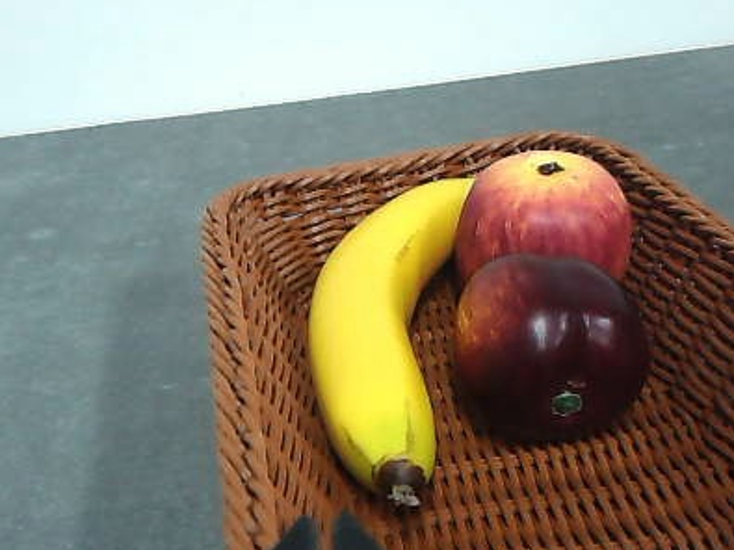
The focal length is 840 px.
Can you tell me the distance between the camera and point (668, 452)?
293 mm

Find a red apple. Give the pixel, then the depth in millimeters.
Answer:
(545,210), 322 millimeters

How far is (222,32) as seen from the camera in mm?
675

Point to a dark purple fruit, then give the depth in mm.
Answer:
(549, 344), 273 mm

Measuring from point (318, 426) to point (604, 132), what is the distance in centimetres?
37.9

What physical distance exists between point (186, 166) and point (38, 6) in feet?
0.591

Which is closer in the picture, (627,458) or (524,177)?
(627,458)

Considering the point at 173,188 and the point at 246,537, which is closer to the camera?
the point at 246,537

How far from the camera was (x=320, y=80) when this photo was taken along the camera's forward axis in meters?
0.705

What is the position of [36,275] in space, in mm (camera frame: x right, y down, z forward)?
(-183, 0, 460)

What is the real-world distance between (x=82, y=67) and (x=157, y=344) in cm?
36.4

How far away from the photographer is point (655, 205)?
0.349 metres

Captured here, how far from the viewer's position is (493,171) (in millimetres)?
347

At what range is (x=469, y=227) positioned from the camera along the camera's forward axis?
0.344 meters

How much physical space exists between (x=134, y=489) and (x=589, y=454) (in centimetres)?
16.4

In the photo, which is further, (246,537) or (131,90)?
(131,90)

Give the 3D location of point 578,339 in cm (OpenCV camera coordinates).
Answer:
(6.8, 2.1, 27.4)

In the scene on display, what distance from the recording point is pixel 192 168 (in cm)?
59.7

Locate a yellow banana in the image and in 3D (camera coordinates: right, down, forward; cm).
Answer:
(370, 337), at (0.1, 2.2, 29.2)

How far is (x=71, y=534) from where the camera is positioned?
0.285 metres
